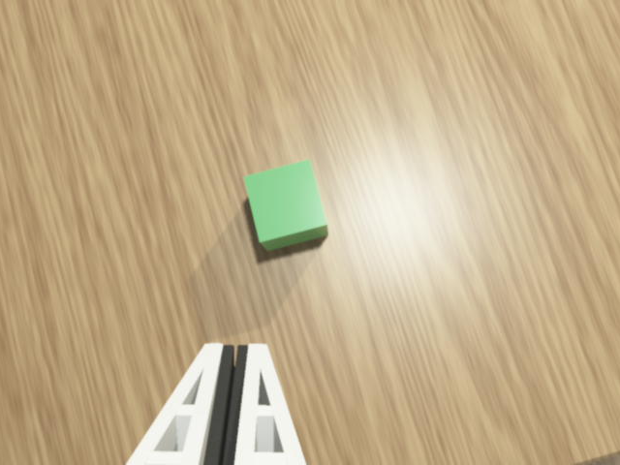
- The block at pixel <286, 205>: less than 35 centimeters from camera? (Y/N)
- Y.
- Depth of the spot at pixel <586, 424> from the viewer? Use cm.
- About 28.9 centimeters.
- what depth is the spot at pixel <385, 269> at
Use cm.
- Somewhere near 30.3 centimeters.
- What's the z-distance of the spot at pixel <112, 218> from the camera? Use cm.
- Close to 31.3 centimeters.
- what depth is the spot at pixel <194, 62> at
Use cm.
- 32.4 centimeters from the camera.
- What is the depth value of the spot at pixel <450, 448>? Use cm.
- Roughly 29.0 centimeters from the viewpoint.
